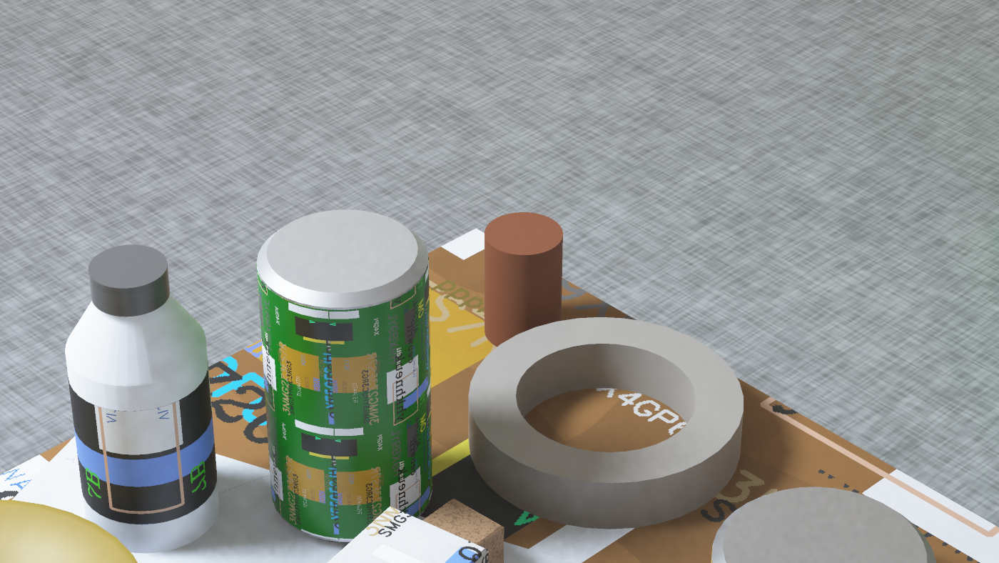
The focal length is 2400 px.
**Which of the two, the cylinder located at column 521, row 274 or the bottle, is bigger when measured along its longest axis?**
The bottle

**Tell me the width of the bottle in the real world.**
Approx. 54 mm

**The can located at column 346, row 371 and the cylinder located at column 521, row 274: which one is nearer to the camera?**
The can

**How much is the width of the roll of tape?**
Approx. 113 mm

